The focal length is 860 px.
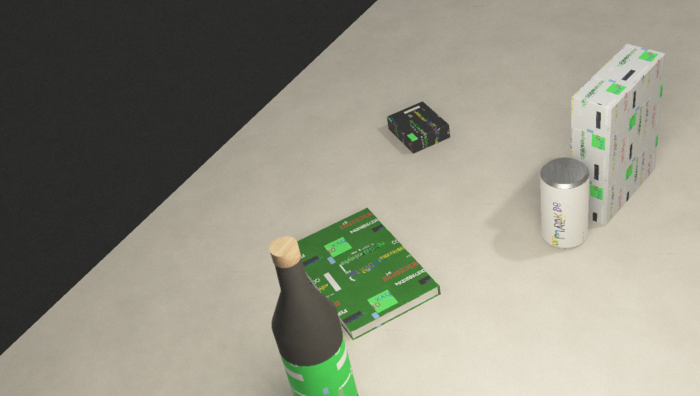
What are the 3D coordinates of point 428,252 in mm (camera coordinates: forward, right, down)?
(1283, 116, 81)

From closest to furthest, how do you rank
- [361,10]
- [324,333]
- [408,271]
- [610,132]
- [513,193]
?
[324,333], [610,132], [408,271], [513,193], [361,10]

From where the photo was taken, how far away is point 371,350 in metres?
1.159

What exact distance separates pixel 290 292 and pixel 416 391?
27.4cm

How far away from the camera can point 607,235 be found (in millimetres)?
1251

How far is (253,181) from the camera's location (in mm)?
1479

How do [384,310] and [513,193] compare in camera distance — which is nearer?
[384,310]

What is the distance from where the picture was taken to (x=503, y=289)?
120.3 centimetres

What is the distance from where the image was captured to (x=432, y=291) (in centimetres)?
120.6

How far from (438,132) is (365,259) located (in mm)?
312

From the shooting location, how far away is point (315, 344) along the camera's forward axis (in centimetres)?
94.2

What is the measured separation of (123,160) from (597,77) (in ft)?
7.160

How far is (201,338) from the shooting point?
1.223 m

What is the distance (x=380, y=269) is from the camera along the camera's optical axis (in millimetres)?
1246

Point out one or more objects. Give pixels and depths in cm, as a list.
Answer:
- bottle (308, 330): 93.5 cm
- book (365, 272): 124.5 cm

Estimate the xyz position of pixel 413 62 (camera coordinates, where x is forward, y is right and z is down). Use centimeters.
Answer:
(168.6, 12.4, -26.6)

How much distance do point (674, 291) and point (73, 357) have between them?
84.2 centimetres

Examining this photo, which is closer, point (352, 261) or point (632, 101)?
point (632, 101)
